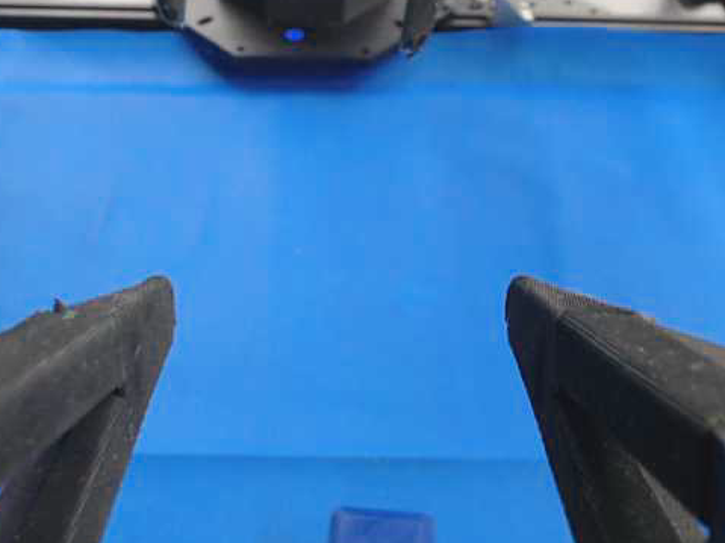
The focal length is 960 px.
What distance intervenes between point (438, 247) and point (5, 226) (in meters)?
0.236

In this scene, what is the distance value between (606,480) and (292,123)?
1.549 ft

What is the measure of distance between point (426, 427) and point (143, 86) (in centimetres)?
29.1

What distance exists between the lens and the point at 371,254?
1.702ft

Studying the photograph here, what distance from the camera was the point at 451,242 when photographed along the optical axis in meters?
0.529

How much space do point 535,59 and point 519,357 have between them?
1.629 ft

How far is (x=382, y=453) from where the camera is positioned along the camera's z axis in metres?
0.442

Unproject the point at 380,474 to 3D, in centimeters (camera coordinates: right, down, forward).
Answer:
(0.8, 9.1, 43.5)

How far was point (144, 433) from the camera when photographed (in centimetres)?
44.0

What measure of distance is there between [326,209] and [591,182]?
0.157 metres

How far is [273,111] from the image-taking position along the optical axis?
0.591 meters

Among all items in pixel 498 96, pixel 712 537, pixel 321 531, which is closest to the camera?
pixel 712 537

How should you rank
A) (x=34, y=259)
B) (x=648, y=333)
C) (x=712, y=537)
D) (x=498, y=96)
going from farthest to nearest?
(x=498, y=96), (x=34, y=259), (x=648, y=333), (x=712, y=537)

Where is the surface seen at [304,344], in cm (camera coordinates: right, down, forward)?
(-2.9, 3.6, 47.8)

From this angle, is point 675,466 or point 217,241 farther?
point 217,241

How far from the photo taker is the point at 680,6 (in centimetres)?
70.2

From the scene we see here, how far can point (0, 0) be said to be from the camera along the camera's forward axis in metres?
0.632

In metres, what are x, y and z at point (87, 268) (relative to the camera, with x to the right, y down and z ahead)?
(-0.144, -0.002, 0.500)

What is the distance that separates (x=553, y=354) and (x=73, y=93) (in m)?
0.510

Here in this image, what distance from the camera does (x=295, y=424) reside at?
1.470 ft

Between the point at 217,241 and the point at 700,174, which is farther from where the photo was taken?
the point at 700,174

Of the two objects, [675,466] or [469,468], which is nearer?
[675,466]

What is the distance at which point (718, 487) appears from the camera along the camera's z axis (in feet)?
0.301
